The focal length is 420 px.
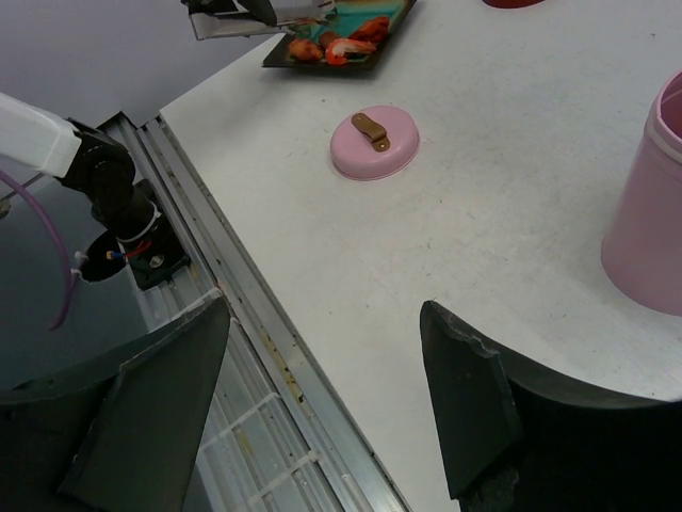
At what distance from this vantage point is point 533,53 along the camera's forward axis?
52.5 centimetres

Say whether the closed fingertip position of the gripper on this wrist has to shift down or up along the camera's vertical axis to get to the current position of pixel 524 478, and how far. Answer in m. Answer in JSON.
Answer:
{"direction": "down", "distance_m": 0.019}

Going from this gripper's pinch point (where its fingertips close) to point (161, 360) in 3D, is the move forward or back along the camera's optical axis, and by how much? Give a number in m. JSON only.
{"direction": "back", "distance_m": 0.055}

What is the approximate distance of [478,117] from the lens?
19.42 inches

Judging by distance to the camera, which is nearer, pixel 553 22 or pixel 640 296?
pixel 640 296

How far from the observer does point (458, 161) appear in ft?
1.53

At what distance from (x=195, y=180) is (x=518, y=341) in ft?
1.57

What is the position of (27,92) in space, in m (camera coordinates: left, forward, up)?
(0.505, 0.663, 0.273)

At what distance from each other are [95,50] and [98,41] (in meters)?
0.02

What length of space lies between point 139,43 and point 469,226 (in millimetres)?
646

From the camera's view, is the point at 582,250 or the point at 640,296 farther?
the point at 582,250

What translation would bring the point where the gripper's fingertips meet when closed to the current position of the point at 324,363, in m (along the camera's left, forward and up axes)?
(0.009, 0.236, -0.077)

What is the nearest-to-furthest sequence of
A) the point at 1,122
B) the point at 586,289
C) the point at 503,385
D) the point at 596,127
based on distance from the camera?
the point at 503,385, the point at 586,289, the point at 1,122, the point at 596,127

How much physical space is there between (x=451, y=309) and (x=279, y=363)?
0.560ft

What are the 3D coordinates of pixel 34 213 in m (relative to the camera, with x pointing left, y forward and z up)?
(0.500, 0.673, 0.079)

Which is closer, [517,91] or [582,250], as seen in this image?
[582,250]

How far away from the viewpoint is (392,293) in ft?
1.32

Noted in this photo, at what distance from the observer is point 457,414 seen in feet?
0.34

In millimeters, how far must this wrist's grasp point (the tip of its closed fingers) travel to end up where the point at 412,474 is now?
227

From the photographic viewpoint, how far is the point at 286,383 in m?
0.39

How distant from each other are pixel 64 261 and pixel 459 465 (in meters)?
0.62

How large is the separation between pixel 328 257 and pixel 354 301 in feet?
0.21

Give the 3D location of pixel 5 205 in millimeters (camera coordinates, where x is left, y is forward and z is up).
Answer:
(576, 708, 97)

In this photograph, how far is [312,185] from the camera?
0.52m

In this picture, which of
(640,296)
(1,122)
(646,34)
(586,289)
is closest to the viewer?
(640,296)

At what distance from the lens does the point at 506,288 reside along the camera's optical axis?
1.219ft

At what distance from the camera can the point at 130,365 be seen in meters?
0.09
